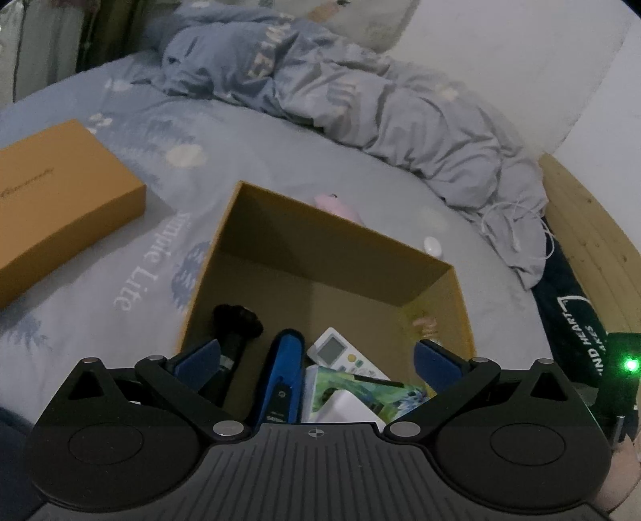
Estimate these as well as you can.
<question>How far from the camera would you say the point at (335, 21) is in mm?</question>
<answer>about 913 millimeters</answer>
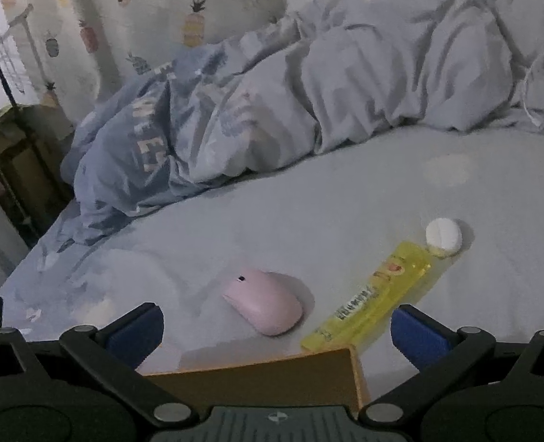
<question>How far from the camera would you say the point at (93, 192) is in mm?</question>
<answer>about 768 millimeters</answer>
